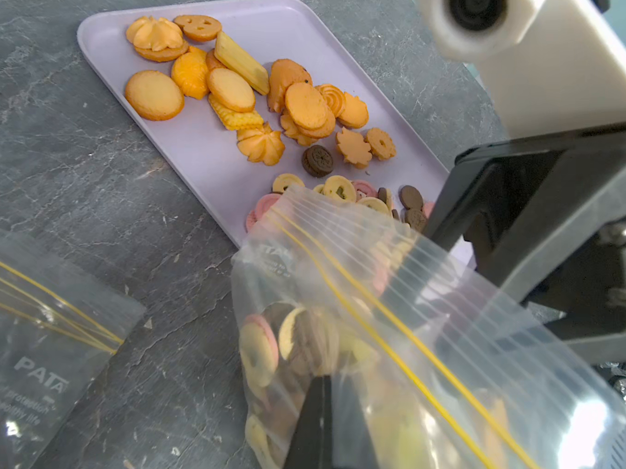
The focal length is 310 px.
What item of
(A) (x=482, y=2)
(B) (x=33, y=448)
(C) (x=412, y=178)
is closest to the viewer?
(A) (x=482, y=2)

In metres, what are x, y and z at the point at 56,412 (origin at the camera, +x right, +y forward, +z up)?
(-0.120, 0.155, -0.078)

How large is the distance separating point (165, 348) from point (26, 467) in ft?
0.223

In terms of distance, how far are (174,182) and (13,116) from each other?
0.100m

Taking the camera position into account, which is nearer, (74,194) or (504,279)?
(504,279)

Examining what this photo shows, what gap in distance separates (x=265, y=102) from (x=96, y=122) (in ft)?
0.462

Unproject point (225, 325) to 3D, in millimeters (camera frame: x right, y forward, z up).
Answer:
(-58, 214, -57)

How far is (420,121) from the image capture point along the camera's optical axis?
42.1cm

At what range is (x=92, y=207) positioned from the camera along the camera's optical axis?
20.7 cm

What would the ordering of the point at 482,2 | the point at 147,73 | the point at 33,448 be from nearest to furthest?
the point at 482,2 → the point at 33,448 → the point at 147,73

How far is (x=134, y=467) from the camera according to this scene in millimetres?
170

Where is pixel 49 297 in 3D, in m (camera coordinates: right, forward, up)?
(-0.143, 0.178, -0.032)

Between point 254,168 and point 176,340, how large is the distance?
0.453 ft

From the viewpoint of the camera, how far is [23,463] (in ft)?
0.474

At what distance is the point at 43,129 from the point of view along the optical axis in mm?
212

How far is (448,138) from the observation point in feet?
1.435

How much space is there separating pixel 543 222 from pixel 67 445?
0.749ft

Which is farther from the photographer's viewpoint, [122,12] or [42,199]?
[122,12]

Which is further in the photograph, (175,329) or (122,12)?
(122,12)

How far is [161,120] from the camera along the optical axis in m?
0.248

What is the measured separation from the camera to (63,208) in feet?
0.656

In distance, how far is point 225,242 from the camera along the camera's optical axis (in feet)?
0.773

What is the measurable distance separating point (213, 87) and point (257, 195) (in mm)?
89
